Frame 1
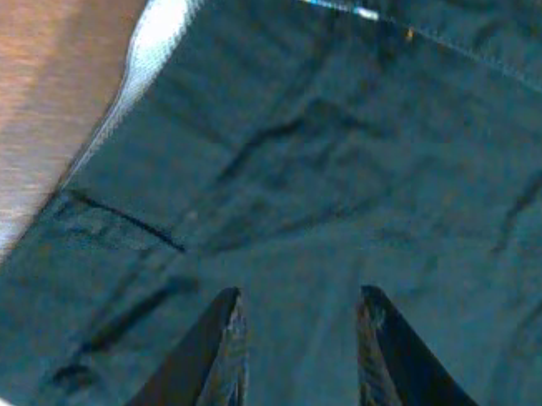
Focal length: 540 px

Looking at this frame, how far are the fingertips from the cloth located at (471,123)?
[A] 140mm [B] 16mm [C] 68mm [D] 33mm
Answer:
A
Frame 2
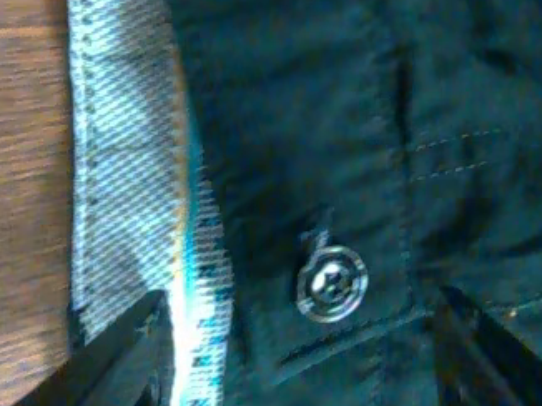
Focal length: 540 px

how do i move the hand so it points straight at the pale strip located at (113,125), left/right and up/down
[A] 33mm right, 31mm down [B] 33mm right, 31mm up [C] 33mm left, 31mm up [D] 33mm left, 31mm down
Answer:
C
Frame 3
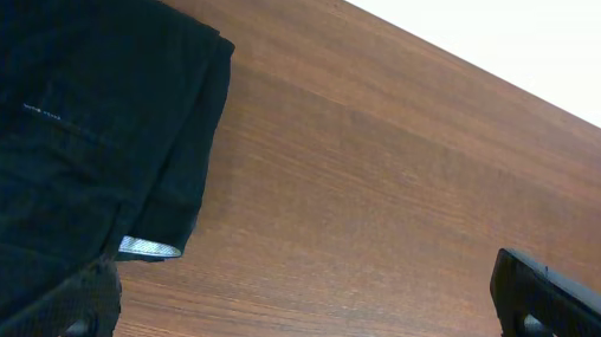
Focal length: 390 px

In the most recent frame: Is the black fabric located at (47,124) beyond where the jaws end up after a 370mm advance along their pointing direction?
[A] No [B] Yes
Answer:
A
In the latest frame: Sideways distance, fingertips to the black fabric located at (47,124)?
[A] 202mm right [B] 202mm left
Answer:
B
